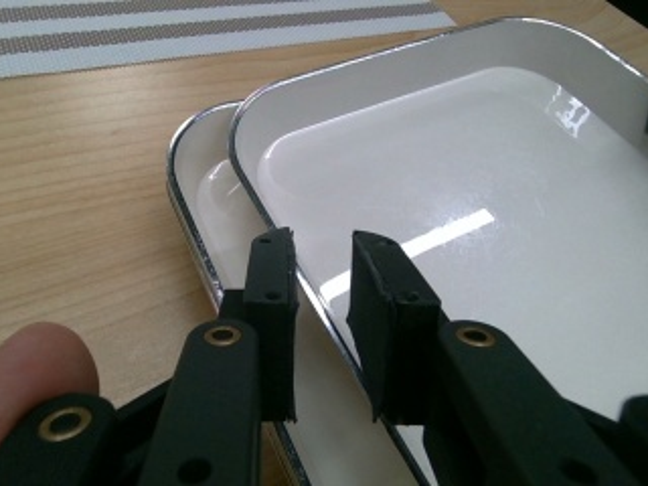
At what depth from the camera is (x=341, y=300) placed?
0.13 metres

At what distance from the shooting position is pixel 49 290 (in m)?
0.12

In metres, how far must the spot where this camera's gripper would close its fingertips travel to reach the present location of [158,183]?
0.07

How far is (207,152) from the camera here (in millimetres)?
145

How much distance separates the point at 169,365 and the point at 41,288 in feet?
0.14

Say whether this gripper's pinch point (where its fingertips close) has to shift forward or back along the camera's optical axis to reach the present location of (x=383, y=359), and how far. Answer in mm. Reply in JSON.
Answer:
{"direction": "back", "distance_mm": 38}

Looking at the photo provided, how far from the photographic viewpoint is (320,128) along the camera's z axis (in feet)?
0.56

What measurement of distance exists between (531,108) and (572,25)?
0.16 m

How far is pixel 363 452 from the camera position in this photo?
4.23 inches

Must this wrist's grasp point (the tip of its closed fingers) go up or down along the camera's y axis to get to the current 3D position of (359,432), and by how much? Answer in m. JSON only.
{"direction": "down", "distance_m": 0.037}

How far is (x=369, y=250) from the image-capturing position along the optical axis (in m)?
0.09

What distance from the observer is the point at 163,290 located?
0.12m

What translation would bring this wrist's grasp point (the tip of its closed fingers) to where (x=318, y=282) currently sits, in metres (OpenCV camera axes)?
(-0.001, 0.004, 0.017)

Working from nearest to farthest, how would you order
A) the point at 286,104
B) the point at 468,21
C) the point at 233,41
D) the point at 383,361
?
the point at 383,361
the point at 286,104
the point at 233,41
the point at 468,21

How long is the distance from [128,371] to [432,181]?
12.6cm

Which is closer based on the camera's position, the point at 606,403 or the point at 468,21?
the point at 606,403

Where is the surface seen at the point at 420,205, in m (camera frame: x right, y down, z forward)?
(0.035, -0.014, 0.167)

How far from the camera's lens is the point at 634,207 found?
0.609 feet

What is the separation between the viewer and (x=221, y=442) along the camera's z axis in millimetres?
48

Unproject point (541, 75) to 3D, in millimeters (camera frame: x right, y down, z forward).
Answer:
(95, -74, 202)

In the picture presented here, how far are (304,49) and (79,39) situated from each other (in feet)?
0.33

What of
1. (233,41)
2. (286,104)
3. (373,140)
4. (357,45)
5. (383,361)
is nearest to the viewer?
(383,361)

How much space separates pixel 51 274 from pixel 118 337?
28mm

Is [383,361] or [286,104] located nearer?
[383,361]

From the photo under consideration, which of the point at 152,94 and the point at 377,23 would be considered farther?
the point at 377,23

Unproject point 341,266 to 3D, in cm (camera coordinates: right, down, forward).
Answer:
(0.5, 0.7, 13.8)

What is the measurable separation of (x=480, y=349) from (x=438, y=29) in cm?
24.2
